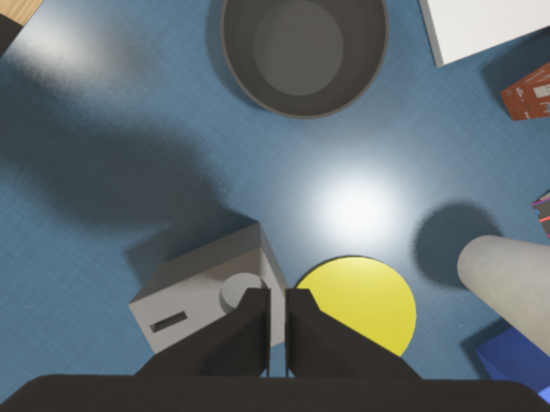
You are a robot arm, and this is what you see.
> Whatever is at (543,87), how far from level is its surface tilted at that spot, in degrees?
90
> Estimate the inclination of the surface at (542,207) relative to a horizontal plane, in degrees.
26
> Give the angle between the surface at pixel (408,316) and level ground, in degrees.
0
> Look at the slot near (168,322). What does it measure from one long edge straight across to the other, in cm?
0.5
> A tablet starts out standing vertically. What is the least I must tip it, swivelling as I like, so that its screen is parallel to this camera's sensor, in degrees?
80
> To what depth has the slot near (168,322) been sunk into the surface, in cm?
0.9
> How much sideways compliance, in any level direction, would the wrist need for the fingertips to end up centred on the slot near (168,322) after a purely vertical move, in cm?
6.2
